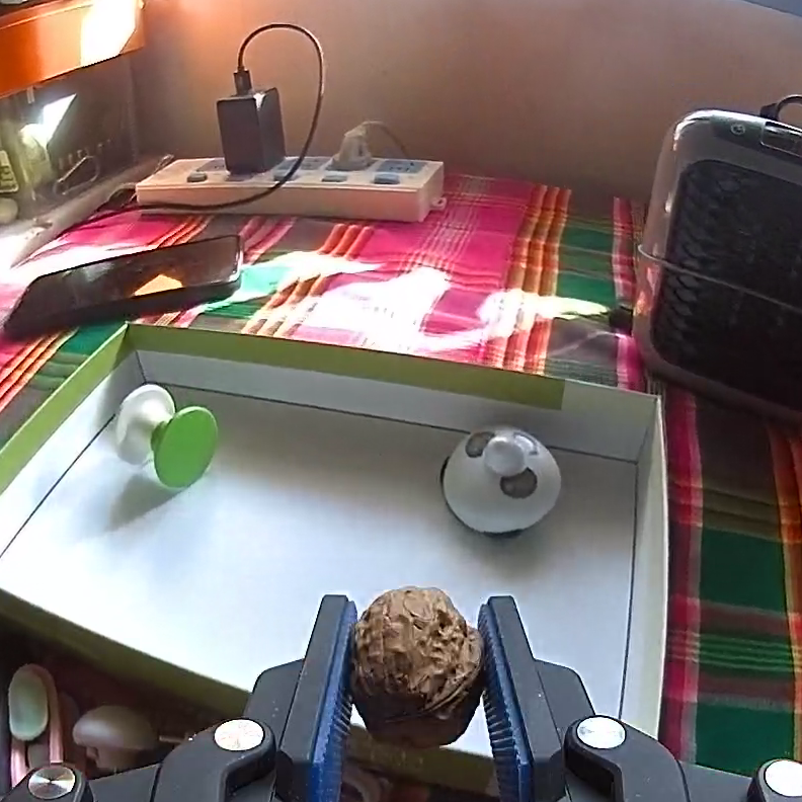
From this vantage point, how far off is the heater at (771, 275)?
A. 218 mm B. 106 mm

A. 218 mm

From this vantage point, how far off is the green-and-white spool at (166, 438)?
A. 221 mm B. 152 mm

A. 221 mm

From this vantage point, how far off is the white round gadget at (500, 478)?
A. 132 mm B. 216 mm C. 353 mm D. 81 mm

B. 216 mm

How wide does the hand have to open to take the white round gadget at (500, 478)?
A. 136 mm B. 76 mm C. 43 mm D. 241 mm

C. 43 mm

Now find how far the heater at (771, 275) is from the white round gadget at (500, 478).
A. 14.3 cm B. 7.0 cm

A. 14.3 cm

